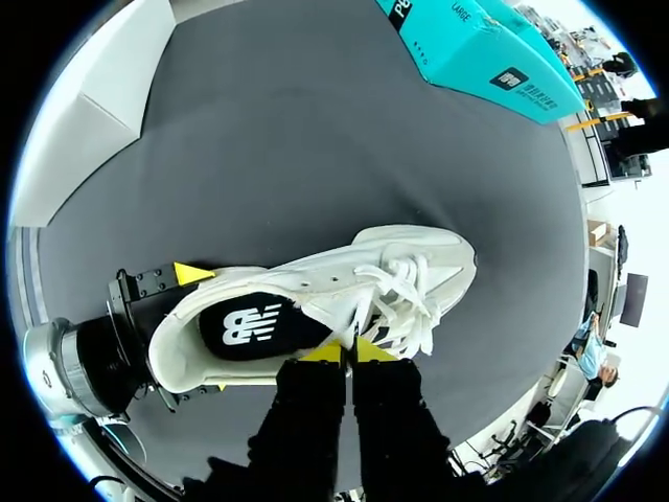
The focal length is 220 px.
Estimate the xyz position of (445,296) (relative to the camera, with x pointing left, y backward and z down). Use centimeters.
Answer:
(-8.6, -18.3, 3.5)

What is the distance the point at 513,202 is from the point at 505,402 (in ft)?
1.42

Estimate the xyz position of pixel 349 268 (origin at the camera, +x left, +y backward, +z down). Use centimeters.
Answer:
(0.0, -12.5, 0.6)

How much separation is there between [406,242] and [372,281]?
6.0 cm

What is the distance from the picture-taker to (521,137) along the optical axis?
28.3cm

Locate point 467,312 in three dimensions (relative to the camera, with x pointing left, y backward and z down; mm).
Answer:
(-159, -262, 74)

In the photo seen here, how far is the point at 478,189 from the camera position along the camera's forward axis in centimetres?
25.4

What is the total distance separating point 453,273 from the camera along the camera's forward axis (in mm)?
180

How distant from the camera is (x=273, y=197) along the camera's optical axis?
197mm

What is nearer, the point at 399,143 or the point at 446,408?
the point at 399,143

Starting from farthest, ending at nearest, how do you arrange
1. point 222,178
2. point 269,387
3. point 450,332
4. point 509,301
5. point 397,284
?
point 509,301
point 450,332
point 269,387
point 222,178
point 397,284

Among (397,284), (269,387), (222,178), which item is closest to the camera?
(397,284)

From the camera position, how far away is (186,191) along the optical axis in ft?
0.57

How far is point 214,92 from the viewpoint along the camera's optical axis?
167 millimetres

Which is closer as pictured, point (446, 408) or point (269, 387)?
point (269, 387)

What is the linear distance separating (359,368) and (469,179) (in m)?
0.27

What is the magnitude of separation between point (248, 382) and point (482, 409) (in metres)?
0.44

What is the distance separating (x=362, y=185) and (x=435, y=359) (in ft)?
0.77

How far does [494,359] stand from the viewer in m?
0.29

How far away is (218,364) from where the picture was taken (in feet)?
0.45

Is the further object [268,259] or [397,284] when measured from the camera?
[268,259]

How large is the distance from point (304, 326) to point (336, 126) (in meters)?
0.20

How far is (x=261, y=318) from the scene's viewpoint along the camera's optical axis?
0.17 metres
